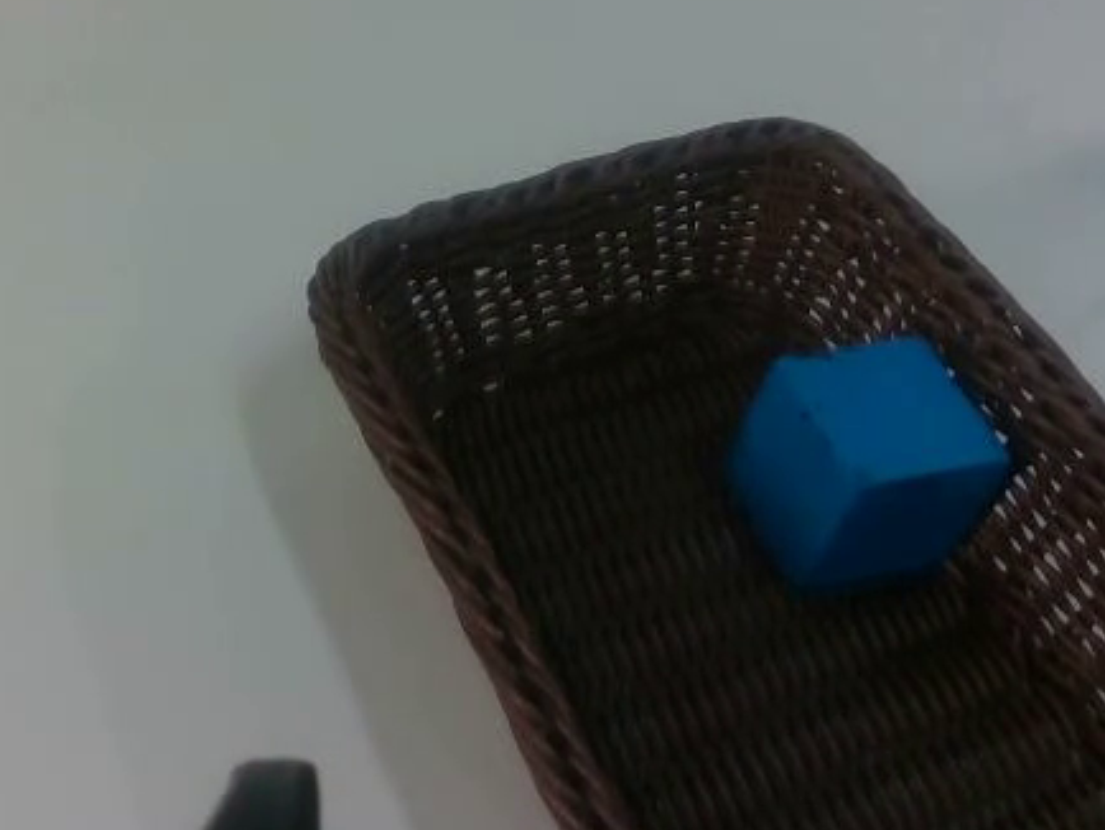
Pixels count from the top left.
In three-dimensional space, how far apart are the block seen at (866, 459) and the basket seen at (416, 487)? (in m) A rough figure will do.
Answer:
My estimate is 0.12 m.
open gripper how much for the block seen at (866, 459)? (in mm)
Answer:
That'd be about 72 mm.
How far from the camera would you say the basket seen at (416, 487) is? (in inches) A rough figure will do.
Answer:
I'd estimate 17 in.
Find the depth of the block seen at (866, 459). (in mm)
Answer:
Depth: 431 mm.
